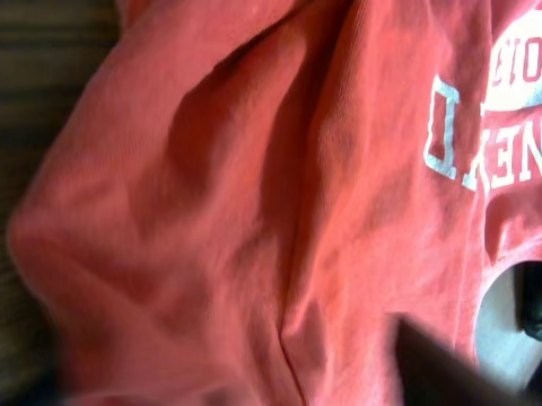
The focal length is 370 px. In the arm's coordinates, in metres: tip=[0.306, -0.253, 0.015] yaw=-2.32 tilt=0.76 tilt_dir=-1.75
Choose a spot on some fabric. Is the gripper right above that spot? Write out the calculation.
Fabric: pixel (304, 176)
Going straight down, the gripper lands at: (223, 312)
Error right in the picture ≈ 0.031 m
Error up in the picture ≈ 0.041 m
Picture right, in the arm's axes = (cos(yaw), sin(yaw)) = (cos(-2.32), sin(-2.32)) = (-0.681, -0.732)
Picture up, in the arm's axes = (-sin(yaw), cos(yaw)) = (0.732, -0.681)
Move = error right × picture right + error up × picture up = 0.031 × (-0.681, -0.732) + 0.041 × (0.732, -0.681) = (0.009, -0.051) m
New position = tip + move = (0.306, -0.253) + (0.009, -0.051) = (0.315, -0.304) m
Length of the move = √(0.009² + (-0.051)²) = 0.052 m
Lined up (within 0.02 m)? 0.052 ≥ 0.02, so no
